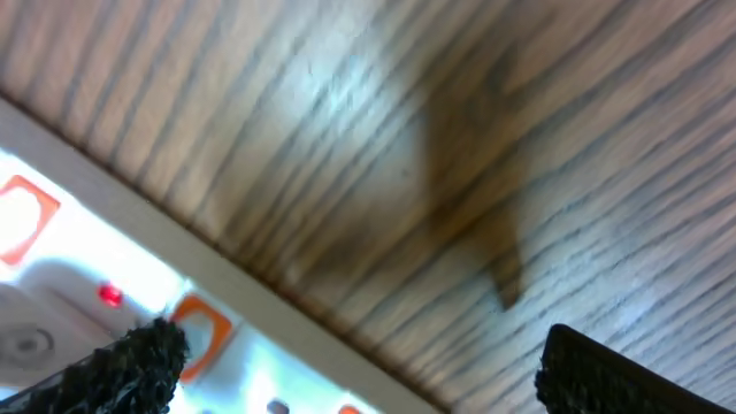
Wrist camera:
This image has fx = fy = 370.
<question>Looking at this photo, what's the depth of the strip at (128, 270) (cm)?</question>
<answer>About 9.9 cm</answer>
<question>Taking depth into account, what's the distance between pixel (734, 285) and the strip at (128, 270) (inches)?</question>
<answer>About 6.5 in</answer>
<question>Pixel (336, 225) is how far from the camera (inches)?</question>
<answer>About 4.4 in</answer>
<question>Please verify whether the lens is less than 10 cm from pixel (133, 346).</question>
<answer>Yep</answer>
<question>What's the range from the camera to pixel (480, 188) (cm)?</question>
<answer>About 10.2 cm</answer>
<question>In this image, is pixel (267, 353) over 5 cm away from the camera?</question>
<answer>Yep</answer>
